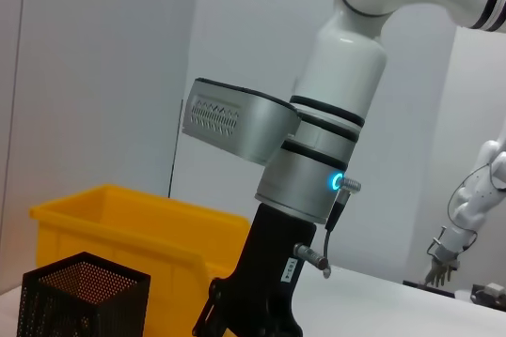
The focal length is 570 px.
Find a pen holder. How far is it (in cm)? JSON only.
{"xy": [82, 314], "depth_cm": 41.1}
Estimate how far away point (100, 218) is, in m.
0.67
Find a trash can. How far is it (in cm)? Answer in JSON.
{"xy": [138, 220], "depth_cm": 66.5}
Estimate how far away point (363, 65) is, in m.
0.40
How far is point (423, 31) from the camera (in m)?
0.85
